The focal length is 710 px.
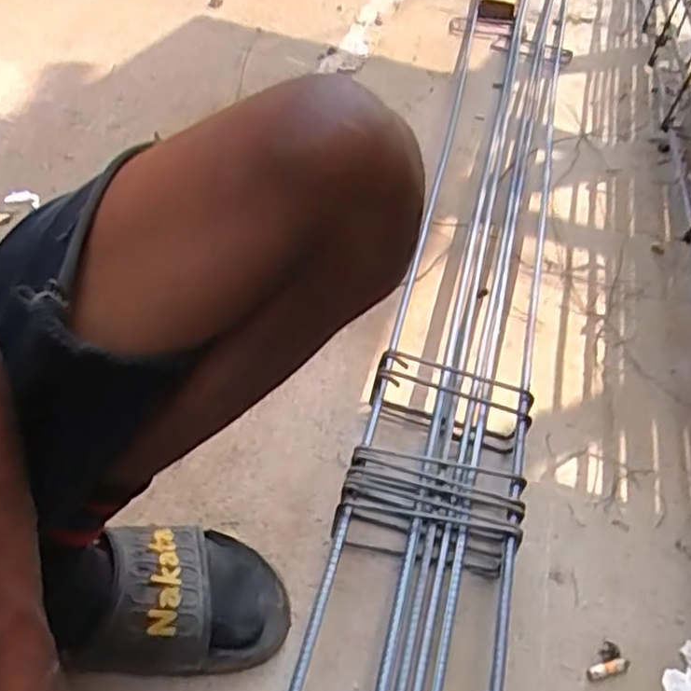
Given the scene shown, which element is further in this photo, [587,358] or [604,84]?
[604,84]

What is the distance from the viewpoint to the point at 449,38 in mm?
1377

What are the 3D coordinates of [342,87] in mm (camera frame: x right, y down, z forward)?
(-1, -120, 332)

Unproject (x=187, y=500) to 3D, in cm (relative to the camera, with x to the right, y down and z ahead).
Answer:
(-13.9, 13.7, 63.1)

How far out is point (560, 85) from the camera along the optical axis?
4.502 ft

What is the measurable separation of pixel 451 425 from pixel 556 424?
11.8 cm

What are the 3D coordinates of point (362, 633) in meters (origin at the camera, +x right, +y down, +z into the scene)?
(0.013, 0.228, 0.565)

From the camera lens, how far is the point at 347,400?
28.79 inches

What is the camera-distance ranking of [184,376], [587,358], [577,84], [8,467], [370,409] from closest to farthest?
1. [8,467]
2. [184,376]
3. [370,409]
4. [587,358]
5. [577,84]

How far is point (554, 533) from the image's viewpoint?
0.645 meters

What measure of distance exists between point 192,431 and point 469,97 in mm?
1054

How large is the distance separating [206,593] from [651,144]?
1.028 meters

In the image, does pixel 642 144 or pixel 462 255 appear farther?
pixel 642 144

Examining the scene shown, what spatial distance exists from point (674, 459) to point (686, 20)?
3.556ft

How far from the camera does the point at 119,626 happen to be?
19.66 inches

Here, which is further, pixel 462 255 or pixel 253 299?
pixel 462 255

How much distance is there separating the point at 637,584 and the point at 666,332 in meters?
0.371

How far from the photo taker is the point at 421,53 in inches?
51.51

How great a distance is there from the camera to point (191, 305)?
1.112 feet

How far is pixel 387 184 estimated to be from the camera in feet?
1.053

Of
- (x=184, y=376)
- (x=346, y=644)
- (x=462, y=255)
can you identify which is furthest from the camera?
(x=462, y=255)

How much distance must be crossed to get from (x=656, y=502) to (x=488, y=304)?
295mm

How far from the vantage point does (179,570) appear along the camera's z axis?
526mm
